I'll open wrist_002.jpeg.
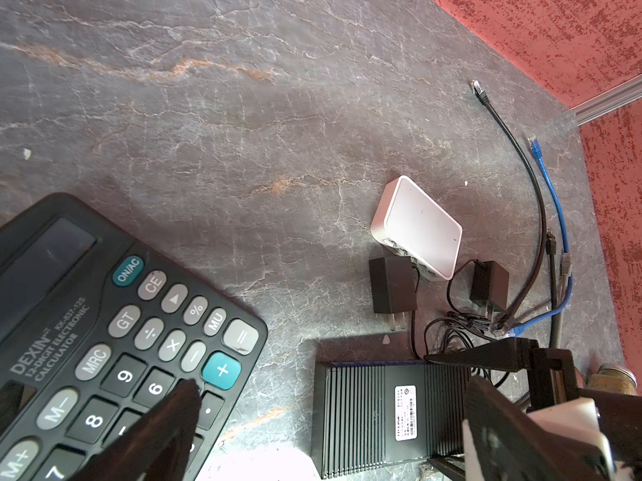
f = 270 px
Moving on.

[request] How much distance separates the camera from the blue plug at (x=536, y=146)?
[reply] That's 46.3 cm.
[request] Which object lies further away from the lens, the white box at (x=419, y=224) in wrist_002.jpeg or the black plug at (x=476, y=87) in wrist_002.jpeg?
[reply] I think the black plug.
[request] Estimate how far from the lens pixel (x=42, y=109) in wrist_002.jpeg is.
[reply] About 17.5 cm.
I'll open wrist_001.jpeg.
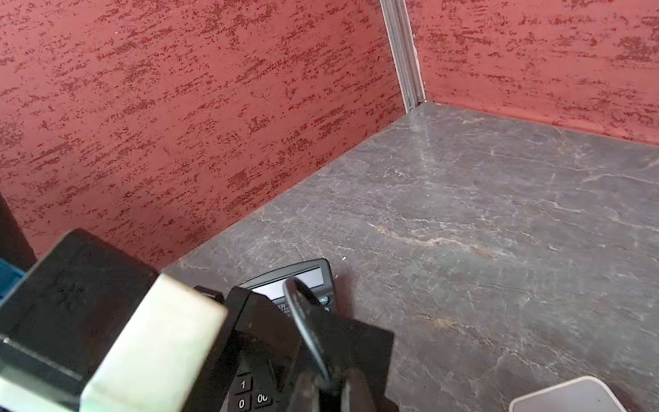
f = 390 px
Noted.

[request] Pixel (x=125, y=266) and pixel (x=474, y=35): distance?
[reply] Somewhere around 68.7 cm.
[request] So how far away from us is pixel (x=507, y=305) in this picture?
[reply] Somewhere near 38.1 cm.
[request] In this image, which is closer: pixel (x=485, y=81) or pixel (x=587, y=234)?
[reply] That would be pixel (x=587, y=234).
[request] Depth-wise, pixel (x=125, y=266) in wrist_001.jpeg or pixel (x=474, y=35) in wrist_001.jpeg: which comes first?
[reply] Going with pixel (x=125, y=266) in wrist_001.jpeg.
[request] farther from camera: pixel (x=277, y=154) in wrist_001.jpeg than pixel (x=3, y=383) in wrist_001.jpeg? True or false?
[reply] True.
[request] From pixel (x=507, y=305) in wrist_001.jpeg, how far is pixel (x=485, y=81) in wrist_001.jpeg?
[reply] ~43.5 cm
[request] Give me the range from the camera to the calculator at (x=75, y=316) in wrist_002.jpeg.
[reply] About 14.3 cm.
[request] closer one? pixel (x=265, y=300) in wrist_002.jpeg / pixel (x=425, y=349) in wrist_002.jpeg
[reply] Pretty sure it's pixel (x=265, y=300) in wrist_002.jpeg.
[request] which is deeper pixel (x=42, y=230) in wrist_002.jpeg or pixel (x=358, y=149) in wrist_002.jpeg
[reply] Looks like pixel (x=358, y=149) in wrist_002.jpeg.
